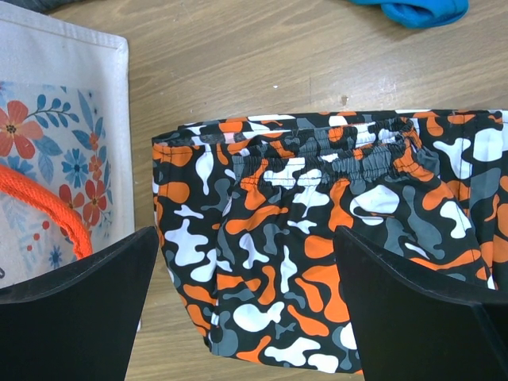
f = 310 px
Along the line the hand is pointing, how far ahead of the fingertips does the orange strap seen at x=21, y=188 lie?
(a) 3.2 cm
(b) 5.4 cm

b

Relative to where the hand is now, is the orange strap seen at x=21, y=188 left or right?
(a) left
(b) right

a

